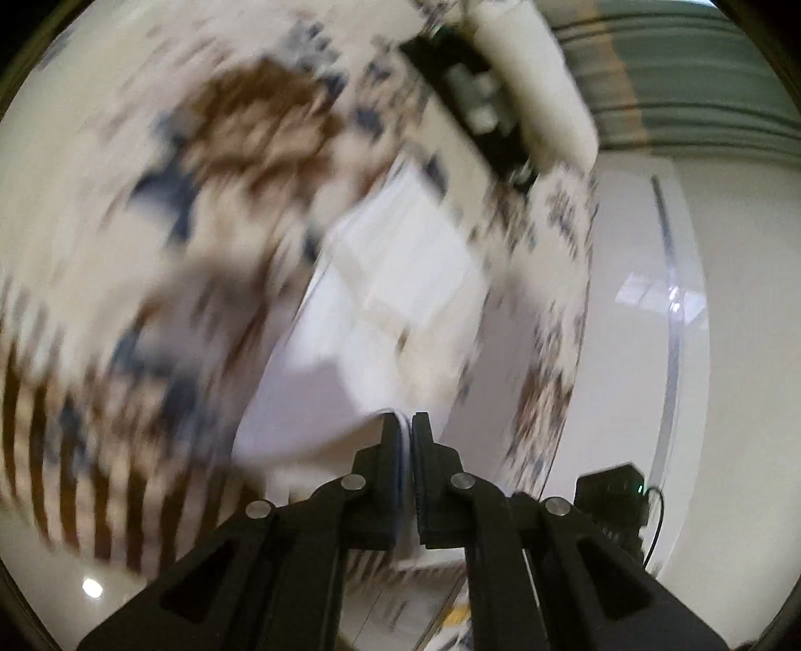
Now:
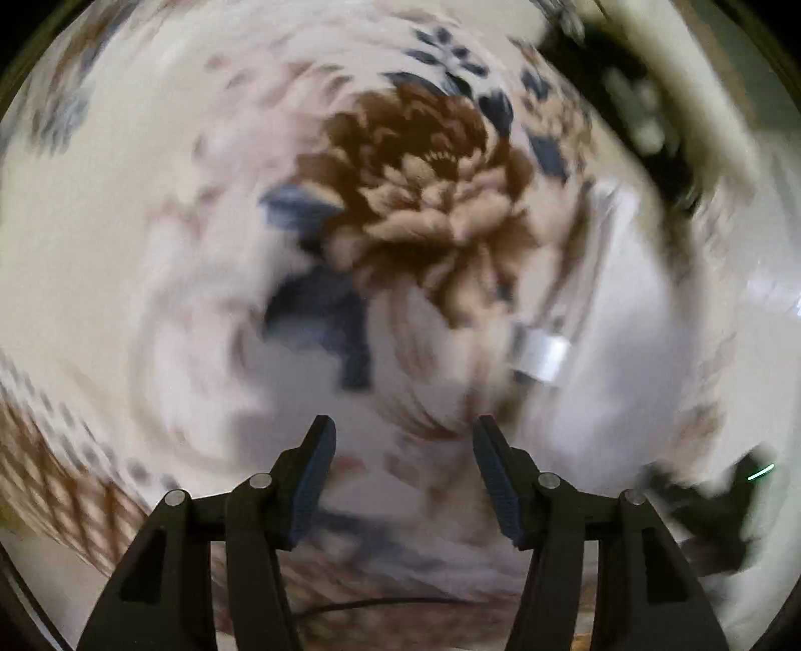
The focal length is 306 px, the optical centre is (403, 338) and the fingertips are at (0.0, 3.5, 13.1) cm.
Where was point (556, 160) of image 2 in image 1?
[374, 124]
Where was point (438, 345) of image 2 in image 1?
[242, 225]
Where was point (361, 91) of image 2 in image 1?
[235, 63]
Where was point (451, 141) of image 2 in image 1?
[284, 100]
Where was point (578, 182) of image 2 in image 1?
[392, 141]
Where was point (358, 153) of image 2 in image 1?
[220, 100]
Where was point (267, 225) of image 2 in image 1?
[149, 138]
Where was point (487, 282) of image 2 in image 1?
[287, 193]
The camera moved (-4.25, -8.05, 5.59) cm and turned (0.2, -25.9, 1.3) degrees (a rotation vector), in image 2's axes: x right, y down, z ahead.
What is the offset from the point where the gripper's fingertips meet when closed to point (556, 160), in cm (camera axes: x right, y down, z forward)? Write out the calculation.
Match in image 1: (374, 124)
Lens distortion: too large to triangulate
Depth by eye ≈ 19.5 cm
Right of the camera ≈ 12.5 cm
Down from the camera ≈ -14.4 cm
Offset = (right, down, depth) − fingertips = (12.5, -14.4, 19.5) − (0.0, 3.5, 13.1) = (12.5, -17.9, 6.4) cm
Between the fingers? no
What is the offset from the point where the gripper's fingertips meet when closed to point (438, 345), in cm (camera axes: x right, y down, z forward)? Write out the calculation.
Match in image 1: (242, 225)
Lens distortion: too large to triangulate
Depth by eye ≈ 15.8 cm
Right of the camera = (x − centre x) × depth ÷ focal length = (438 − 403) × 15.8 ÷ 306 = 1.8 cm
Down from the camera = (y − centre y) × depth ÷ focal length = (345 − 338) × 15.8 ÷ 306 = 0.4 cm
Offset = (right, down, depth) − fingertips = (1.8, 0.4, 15.8) − (0.0, 3.5, 13.1) = (1.8, -3.1, 2.7) cm
Between the fingers? no
